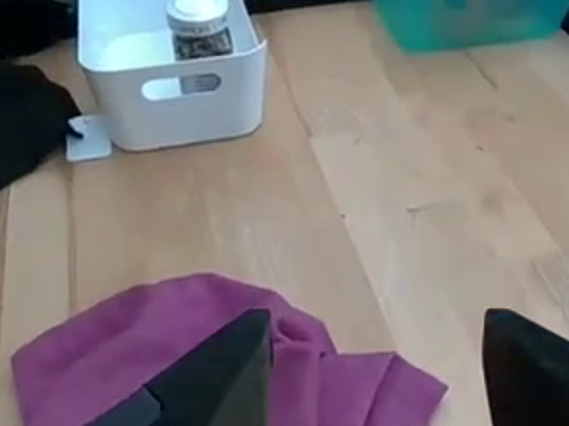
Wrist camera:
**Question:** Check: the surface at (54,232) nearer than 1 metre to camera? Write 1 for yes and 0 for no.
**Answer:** 1

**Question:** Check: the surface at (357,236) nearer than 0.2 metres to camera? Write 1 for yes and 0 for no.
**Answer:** 0

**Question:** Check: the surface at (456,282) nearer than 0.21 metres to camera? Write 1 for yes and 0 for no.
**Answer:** 0

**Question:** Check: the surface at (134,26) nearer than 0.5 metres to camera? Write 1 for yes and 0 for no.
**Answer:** 0

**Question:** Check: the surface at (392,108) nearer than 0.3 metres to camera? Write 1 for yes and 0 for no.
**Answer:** 0

